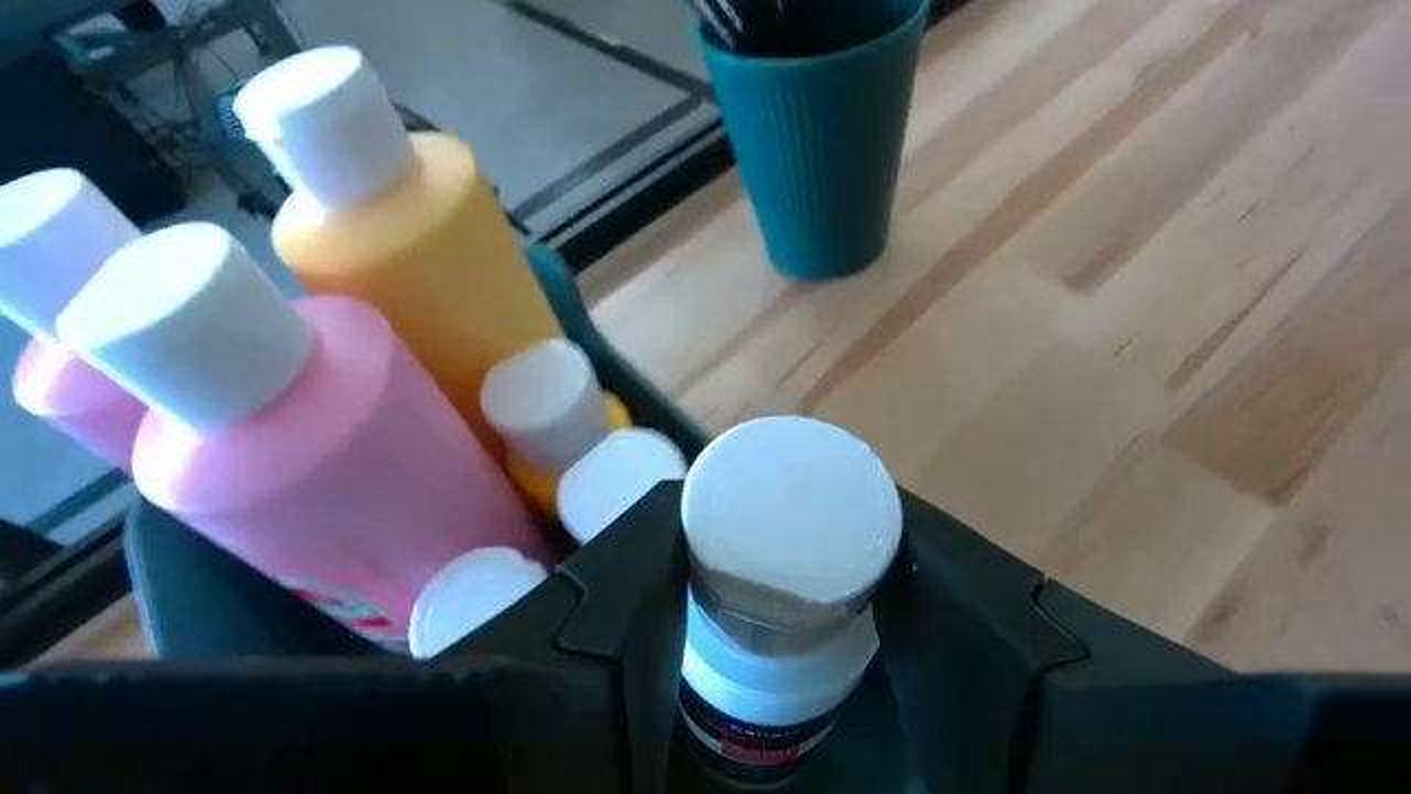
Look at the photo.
Prompt: Estimate the white cap seen at (x=179, y=320)'s real width, not how big it looks in the image.
a) 53 millimetres
b) 88 millimetres
c) 32 millimetres
Response: c) 32 millimetres

Prompt: What is the Euclidean distance between the teal cup seen at (x=816, y=100) and the white cap seen at (x=179, y=320)?
a) 929 millimetres
b) 193 millimetres
c) 423 millimetres
Response: b) 193 millimetres

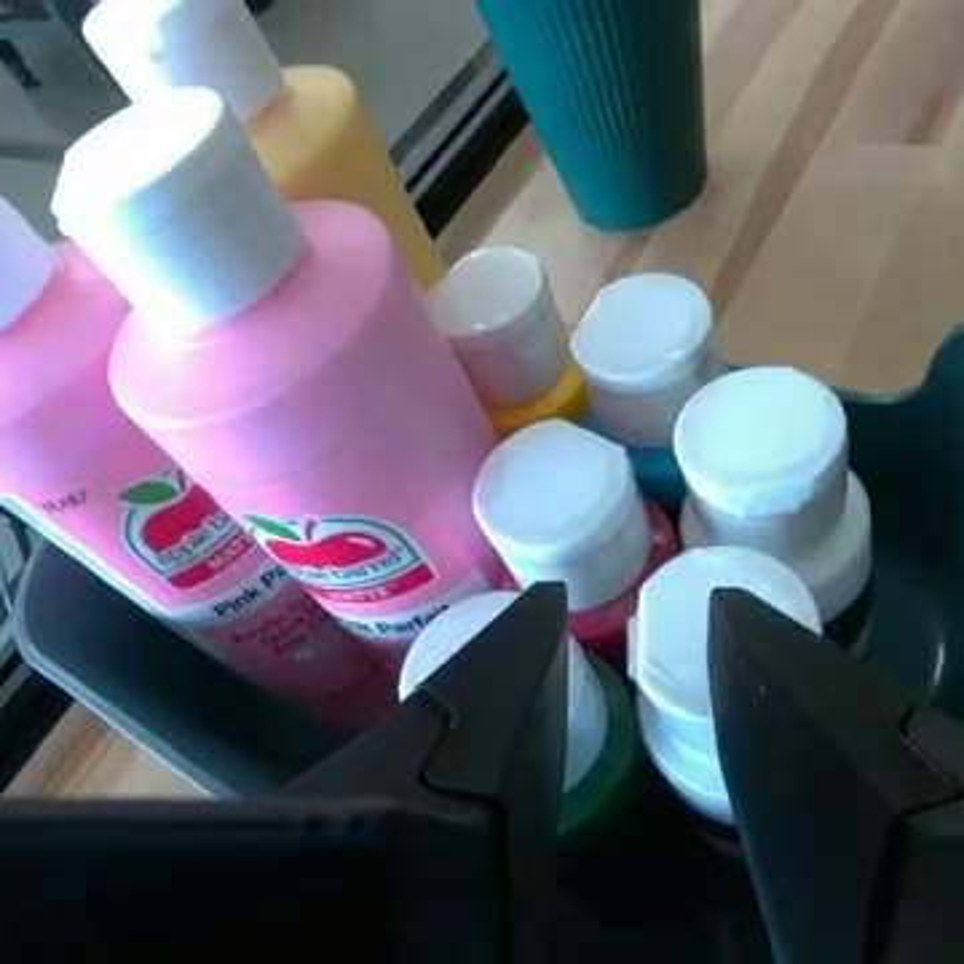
Prompt: Estimate the small bottle seen at (x=285, y=373)'s real width, not how big it looks in the image.
a) 28 millimetres
b) 18 millimetres
c) 45 millimetres
Response: c) 45 millimetres

Prompt: What is the Euclidean distance between the yellow bottle seen at (x=494, y=306) and the small bottle seen at (x=285, y=373)?
a) 62 millimetres
b) 88 millimetres
Response: a) 62 millimetres

